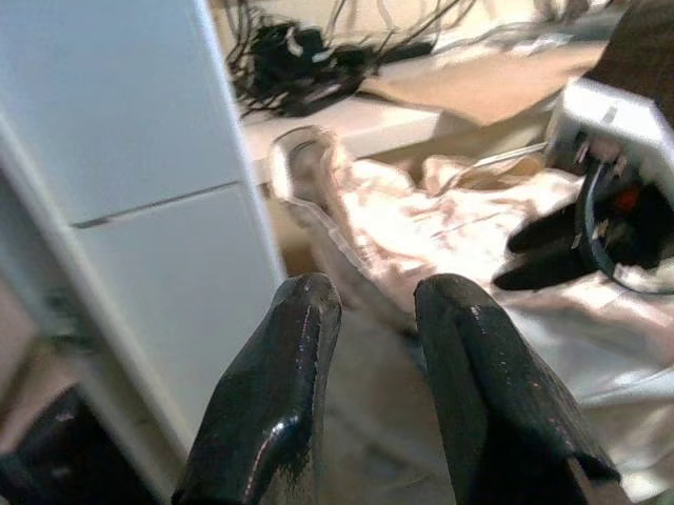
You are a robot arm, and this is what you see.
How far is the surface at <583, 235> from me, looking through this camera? 0.205m
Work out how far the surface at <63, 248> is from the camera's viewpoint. 0.229m
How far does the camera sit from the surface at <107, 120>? 0.211m
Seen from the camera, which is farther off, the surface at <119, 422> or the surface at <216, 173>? The surface at <119, 422>
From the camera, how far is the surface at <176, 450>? 0.328m
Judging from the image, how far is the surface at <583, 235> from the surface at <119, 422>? 0.317m
